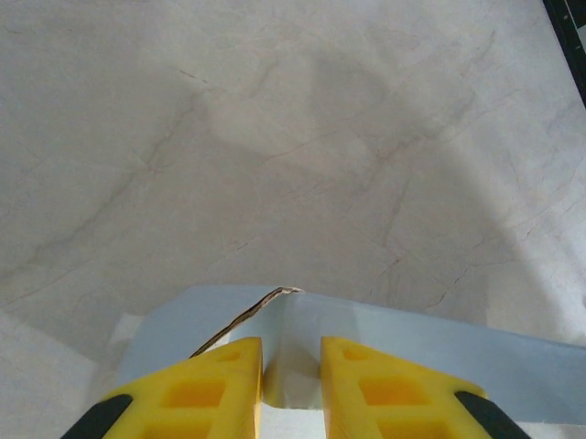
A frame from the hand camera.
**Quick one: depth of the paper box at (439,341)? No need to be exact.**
Somewhere near 5 inches.

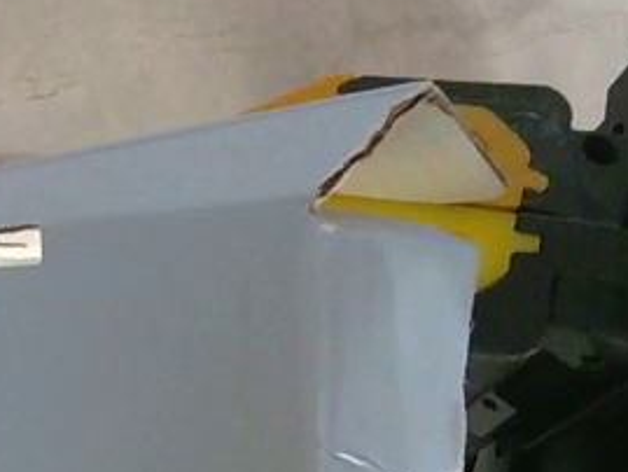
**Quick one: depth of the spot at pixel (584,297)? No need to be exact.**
Somewhere near 6 inches.

